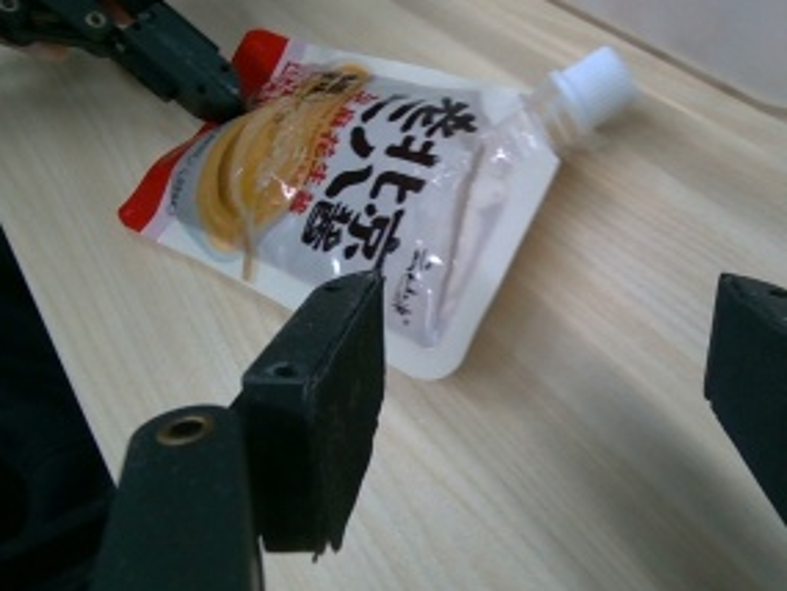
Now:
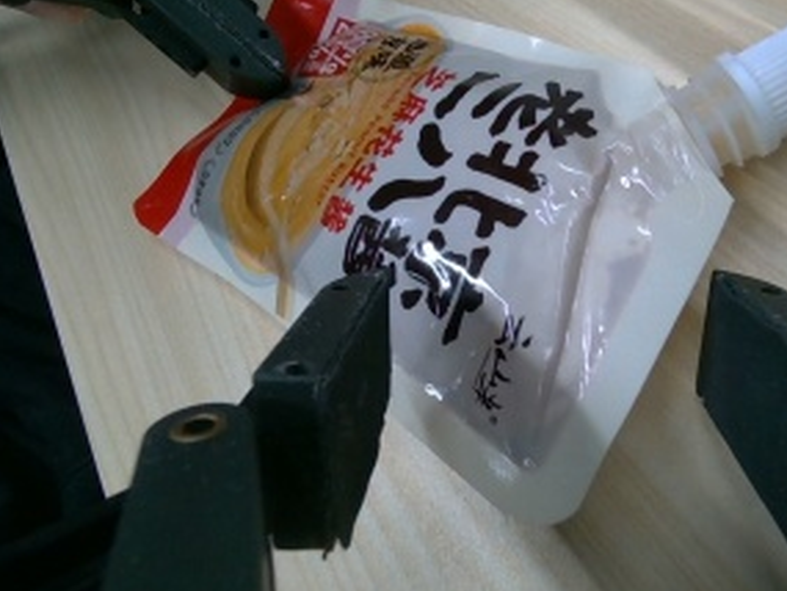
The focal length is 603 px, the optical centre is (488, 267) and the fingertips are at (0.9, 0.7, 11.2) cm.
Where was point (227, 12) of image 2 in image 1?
[195, 51]
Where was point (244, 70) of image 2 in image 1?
[208, 96]
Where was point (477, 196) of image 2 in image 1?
[394, 175]
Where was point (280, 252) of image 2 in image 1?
[248, 234]
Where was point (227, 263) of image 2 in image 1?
[201, 248]
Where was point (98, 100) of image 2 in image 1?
[72, 132]
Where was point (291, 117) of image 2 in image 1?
[251, 131]
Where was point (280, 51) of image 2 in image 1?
[238, 83]
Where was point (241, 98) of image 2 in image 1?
[206, 121]
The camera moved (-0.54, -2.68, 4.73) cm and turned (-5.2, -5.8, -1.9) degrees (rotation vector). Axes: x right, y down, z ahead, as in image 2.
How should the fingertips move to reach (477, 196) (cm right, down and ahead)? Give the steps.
In image 1: (394, 175)
Lens distortion: small
Without the rotation = (394, 175) rotated by (5.2, 5.8, 1.9) degrees = (459, 117)
Disparity in y = 117 − 196 = -79 px
Pixels from centre = 117 − 267 = -150 px
Depth = (focal length × move down − pixels from centre × move ahead) / disparity = (603 × (-2.68) − (-150) × 4.73) / (-79) = (-1616.04 − (-709.5)) / (-79) = -906.54 / (-79) = 11.5 cm
Right of the camera = (x − centre x) × depth / focal length = (477 − 488) × 11.5 / 603 = -0.2 cm
Down from the camera = (y − centre y) × depth / focal length = (196 − 267) × 11.5 / 603 = -1.4 cm
Offset = (right, down, depth) − fingertips = (-0.2, -1.4, 11.5) − (0.9, 0.7, 11.2) = (-1.1, -2.1, 0.3) cm
Between the fingers? no
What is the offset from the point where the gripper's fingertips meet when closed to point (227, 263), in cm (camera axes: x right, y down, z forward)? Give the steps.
In image 1: (201, 248)
Lens distortion: small
Without the rotation = (201, 248) rotated by (5.2, 5.8, 1.9) degrees = (272, 187)
Disparity in y = 187 − 263 = -76 px
Pixels from centre = 187 − 267 = -80 px
Depth = (focal length × move down − pixels from centre × move ahead) / disparity = (603 × (-2.68) − (-80) × 4.73) / (-76) = (-1616.04 − (-378.4)) / (-76) = -1237.64 / (-76) = 16.3 cm
Right of the camera = (x − centre x) × depth / focal length = (227 − 488) × 16.3 / 603 = -7.1 cm
Down from the camera = (y − centre y) × depth / focal length = (263 − 267) × 16.3 / 603 = -0.1 cm
Offset = (right, down, depth) − fingertips = (-7.1, -0.1, 16.3) − (0.9, 0.7, 11.2) = (-8.0, -0.8, 5.1) cm
Between the fingers? no
